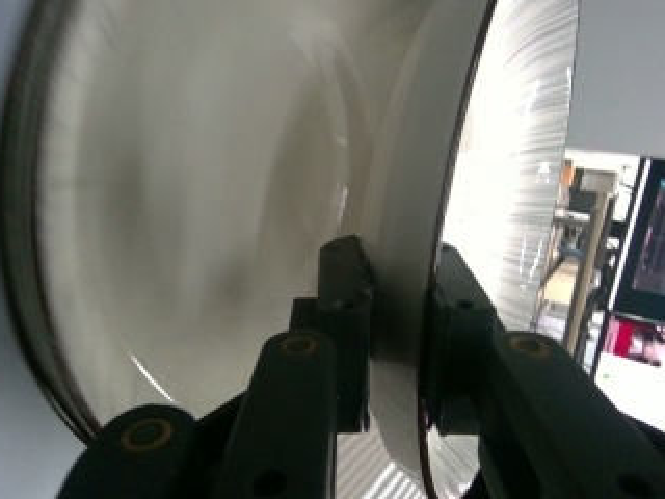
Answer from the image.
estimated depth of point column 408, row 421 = 91 mm
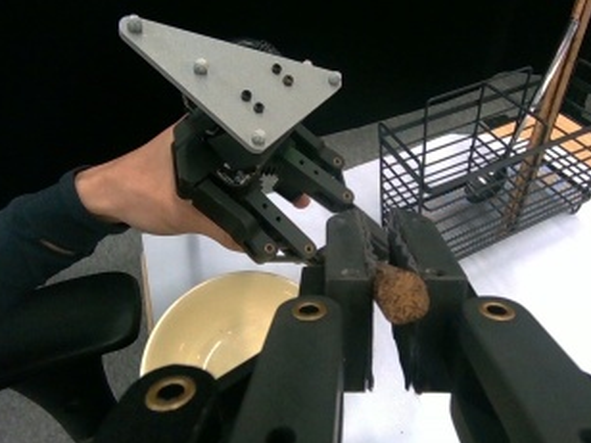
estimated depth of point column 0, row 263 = 295 mm
